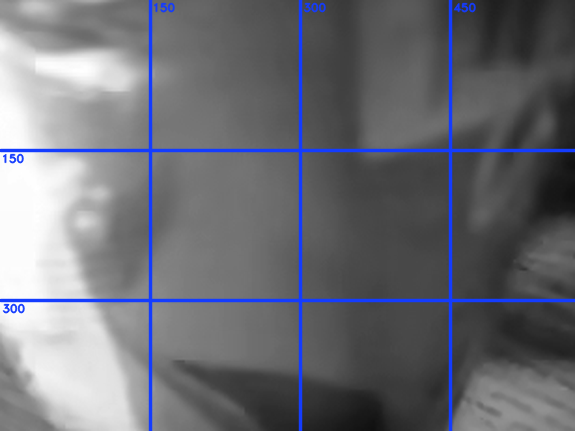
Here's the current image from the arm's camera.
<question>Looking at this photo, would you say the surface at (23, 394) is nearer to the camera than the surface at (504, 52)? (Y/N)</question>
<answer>N.</answer>
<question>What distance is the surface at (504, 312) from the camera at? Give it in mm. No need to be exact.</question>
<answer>88 millimeters.</answer>
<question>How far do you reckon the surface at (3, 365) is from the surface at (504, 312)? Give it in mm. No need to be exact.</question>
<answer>157 millimeters.</answer>
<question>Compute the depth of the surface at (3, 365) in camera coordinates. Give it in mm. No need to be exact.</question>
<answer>185 millimeters.</answer>
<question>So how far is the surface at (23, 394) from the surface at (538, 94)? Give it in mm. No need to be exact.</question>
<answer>179 millimeters.</answer>
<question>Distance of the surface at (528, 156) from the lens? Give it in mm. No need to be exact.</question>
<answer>72 millimeters.</answer>
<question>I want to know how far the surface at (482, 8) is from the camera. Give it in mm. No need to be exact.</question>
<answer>61 millimeters.</answer>
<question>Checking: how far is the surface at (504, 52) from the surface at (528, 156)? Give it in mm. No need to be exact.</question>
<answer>14 millimeters.</answer>
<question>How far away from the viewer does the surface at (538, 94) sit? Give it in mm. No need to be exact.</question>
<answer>67 millimeters.</answer>
